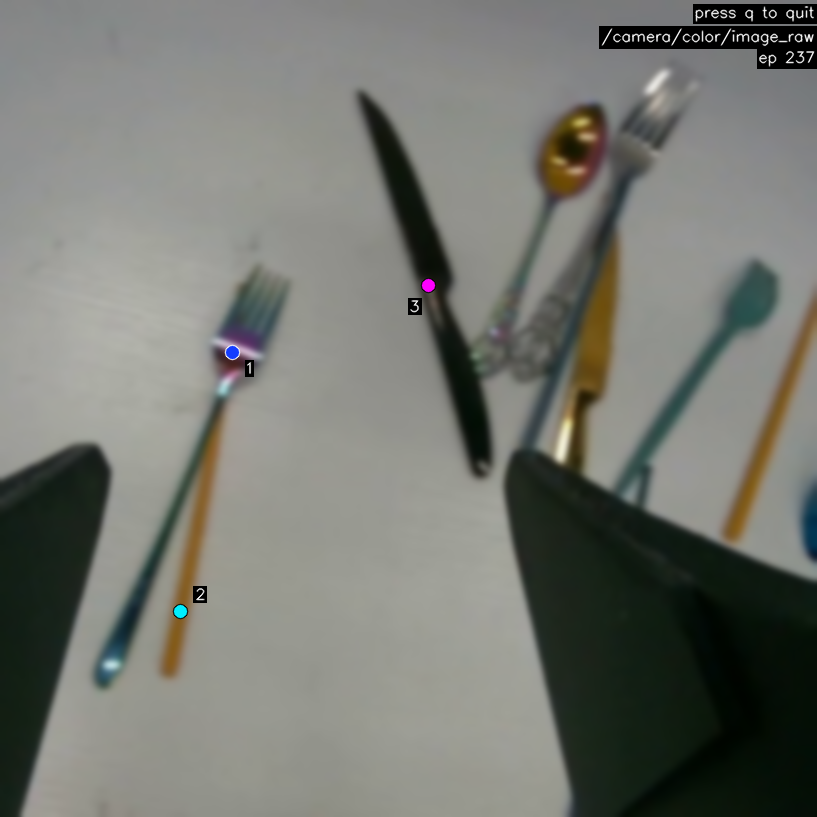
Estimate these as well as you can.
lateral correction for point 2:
Left 6 centimeters.
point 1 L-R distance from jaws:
Left 4 centimeters.
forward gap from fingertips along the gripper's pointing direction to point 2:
5 centimeters.
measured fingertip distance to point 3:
25 centimeters.
